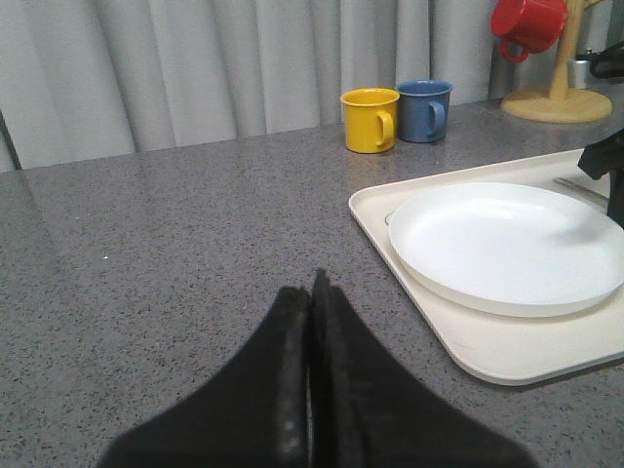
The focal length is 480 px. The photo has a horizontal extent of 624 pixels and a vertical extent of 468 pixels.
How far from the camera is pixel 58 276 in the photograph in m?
0.426

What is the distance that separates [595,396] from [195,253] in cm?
32.4

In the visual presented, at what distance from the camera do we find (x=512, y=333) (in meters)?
0.324

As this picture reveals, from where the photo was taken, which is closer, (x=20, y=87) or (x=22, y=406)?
(x=22, y=406)

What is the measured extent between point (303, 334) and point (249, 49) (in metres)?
0.641

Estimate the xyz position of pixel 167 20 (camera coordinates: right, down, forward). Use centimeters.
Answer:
(-18.7, -24.6, 61.8)

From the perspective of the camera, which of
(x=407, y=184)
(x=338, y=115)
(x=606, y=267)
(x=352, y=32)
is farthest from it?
(x=338, y=115)

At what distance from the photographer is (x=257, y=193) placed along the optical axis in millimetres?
549

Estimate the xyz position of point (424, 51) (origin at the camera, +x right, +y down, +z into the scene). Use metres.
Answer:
(0.172, -0.248, 0.739)

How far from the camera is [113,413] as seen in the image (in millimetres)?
291

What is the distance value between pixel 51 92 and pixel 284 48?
1.027ft

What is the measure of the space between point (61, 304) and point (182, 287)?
0.315 ft

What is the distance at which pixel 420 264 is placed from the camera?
39.8 centimetres

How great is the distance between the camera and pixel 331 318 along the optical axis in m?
0.099

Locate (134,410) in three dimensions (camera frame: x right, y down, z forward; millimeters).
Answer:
(-108, 120, 291)

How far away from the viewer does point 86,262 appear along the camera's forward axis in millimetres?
442

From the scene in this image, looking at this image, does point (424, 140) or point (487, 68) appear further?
point (487, 68)

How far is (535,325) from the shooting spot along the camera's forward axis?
329 millimetres

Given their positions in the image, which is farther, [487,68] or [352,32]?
[487,68]

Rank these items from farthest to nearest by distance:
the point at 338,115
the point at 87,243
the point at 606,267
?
the point at 338,115, the point at 87,243, the point at 606,267

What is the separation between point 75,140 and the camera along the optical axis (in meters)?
0.661

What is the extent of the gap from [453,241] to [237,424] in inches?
15.24

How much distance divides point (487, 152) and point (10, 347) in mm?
538
